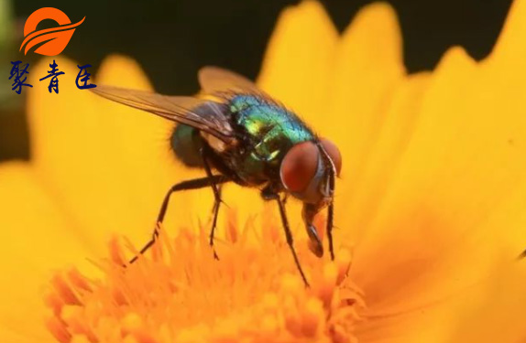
(1) Please tell me the depth of the fly at column 244, row 149 as seen from the camera. Measure in m. Roughly is fine.
Solution: 0.08 metres
